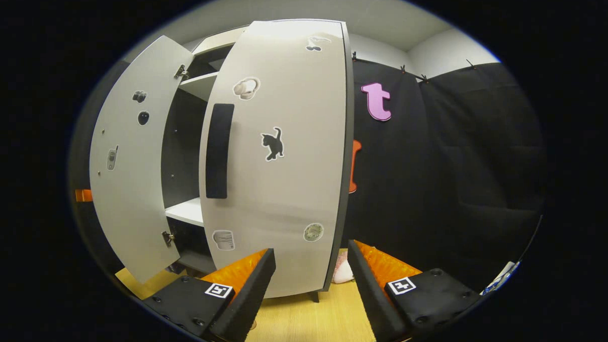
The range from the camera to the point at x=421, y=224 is 30.8 in.
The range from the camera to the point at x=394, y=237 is 31.7 in.
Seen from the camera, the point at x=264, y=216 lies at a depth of 10.2 in.
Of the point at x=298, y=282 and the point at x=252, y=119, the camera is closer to the point at x=252, y=119.
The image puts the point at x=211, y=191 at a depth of 7.0 in.
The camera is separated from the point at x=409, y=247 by 31.2 in.
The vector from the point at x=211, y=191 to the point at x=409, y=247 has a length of 46.3 in.
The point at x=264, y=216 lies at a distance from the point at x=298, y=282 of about 9.0 in.
